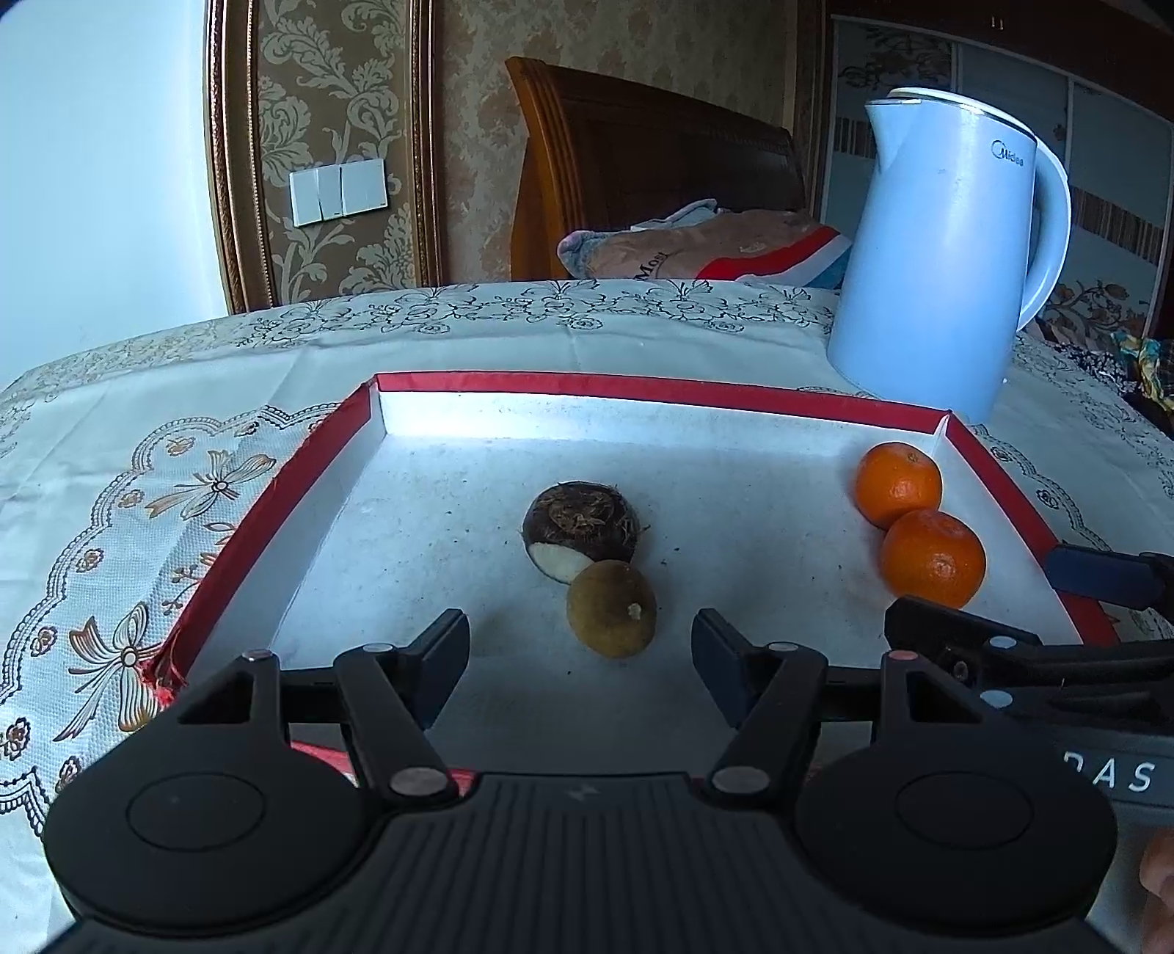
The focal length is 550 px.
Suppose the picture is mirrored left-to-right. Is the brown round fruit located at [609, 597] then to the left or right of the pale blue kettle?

right

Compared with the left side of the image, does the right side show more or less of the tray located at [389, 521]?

less

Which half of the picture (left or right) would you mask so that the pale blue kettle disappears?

right

